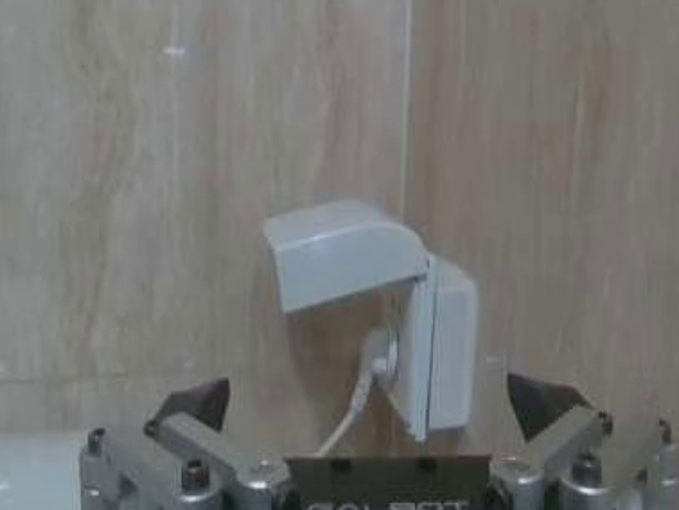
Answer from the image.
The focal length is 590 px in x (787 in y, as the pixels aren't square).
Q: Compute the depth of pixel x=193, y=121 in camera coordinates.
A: 51.7 cm
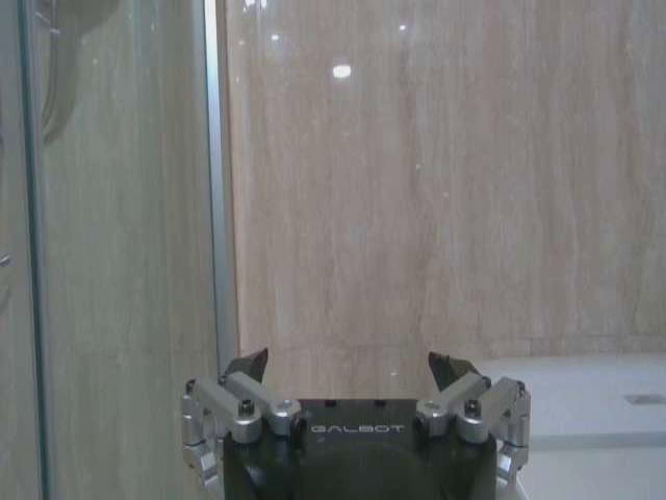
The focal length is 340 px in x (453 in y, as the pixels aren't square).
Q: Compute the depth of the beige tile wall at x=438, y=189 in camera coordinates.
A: 66.0 cm
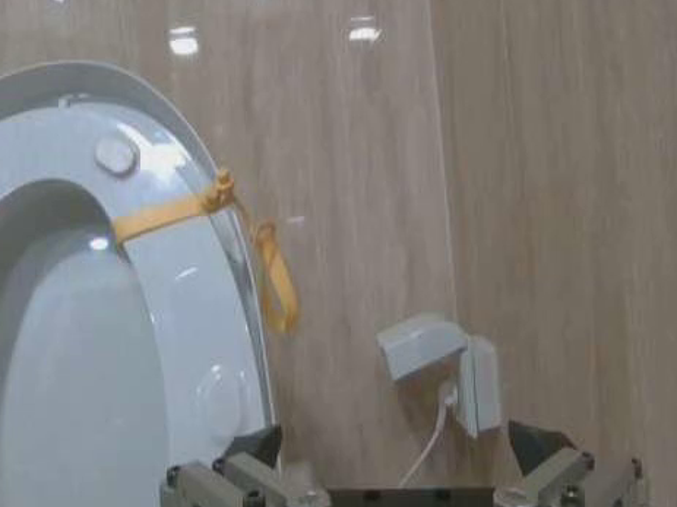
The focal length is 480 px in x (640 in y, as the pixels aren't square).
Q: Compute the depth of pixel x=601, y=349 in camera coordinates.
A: 40.6 cm
